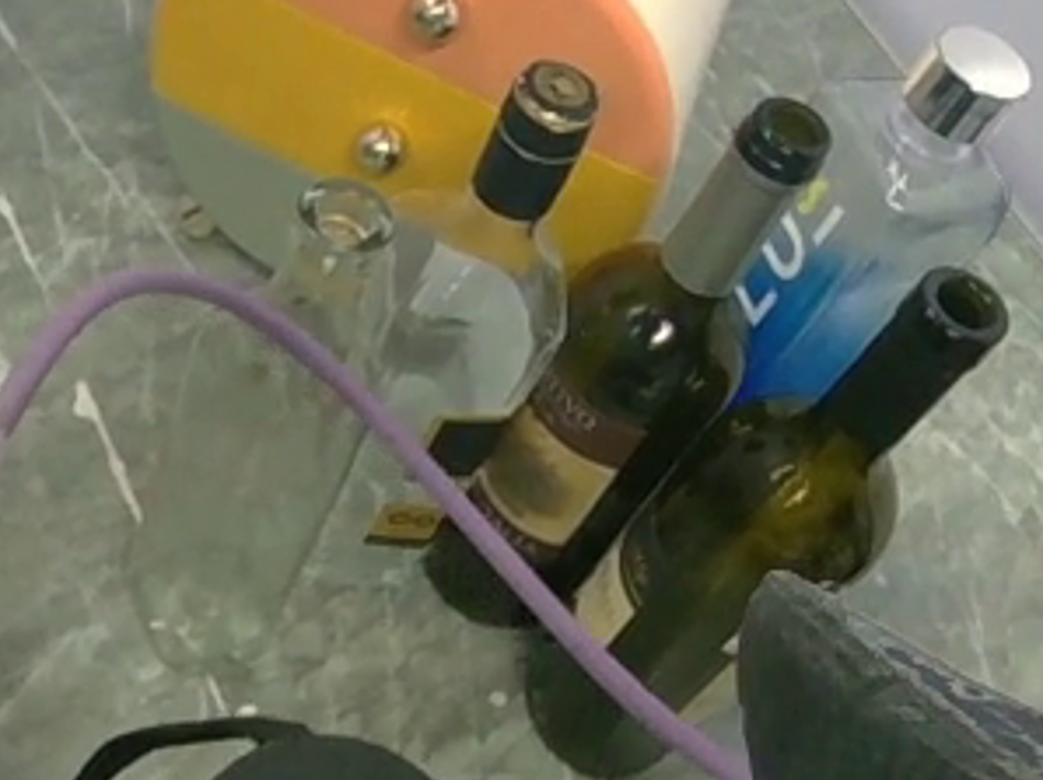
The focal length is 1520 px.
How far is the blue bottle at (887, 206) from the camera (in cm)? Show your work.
Actual size ≈ 12.8 cm
Endpoints: (752, 326), (1027, 83)
Size in pixels = sqrt((1027 - 752)^2 + (326 - 83)^2) = 367 px
Depth = focal length * actual size / size in pixels = 1520 * 12.8 / 367 = 53.0 cm
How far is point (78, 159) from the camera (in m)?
0.776
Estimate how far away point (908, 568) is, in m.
0.760
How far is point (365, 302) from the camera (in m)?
0.459
